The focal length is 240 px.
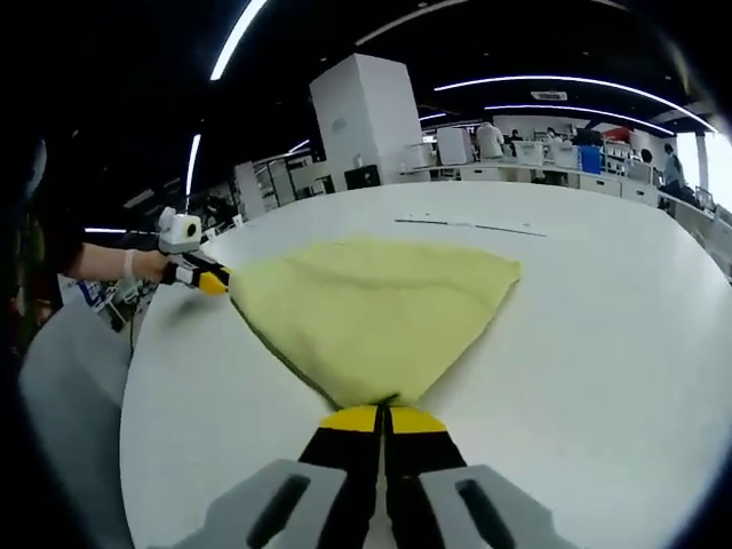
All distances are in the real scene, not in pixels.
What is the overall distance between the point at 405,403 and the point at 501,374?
0.207 feet

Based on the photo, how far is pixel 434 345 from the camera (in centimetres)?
14.5

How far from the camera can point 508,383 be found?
0.394 ft

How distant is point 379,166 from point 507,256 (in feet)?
9.024

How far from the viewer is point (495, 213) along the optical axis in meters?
0.414

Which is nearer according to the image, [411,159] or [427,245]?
[427,245]

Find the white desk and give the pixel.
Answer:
[618, 332]

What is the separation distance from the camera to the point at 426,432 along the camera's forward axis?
8.1 centimetres

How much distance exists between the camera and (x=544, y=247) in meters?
0.256

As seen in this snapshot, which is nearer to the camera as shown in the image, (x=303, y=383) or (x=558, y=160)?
(x=303, y=383)

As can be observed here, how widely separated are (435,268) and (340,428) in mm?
191

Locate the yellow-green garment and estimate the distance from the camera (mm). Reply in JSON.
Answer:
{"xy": [372, 315], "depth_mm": 189}

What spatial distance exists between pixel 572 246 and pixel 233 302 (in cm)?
48.0

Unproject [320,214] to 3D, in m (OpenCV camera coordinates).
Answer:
(-0.202, -0.273, 0.797)

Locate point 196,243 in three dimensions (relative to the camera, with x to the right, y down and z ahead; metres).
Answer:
(-0.331, -0.090, 0.339)

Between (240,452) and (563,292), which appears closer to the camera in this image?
(240,452)

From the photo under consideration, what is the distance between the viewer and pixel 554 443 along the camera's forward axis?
7.8 cm

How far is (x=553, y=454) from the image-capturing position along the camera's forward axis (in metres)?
0.073

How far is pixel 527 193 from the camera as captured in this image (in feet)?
1.831
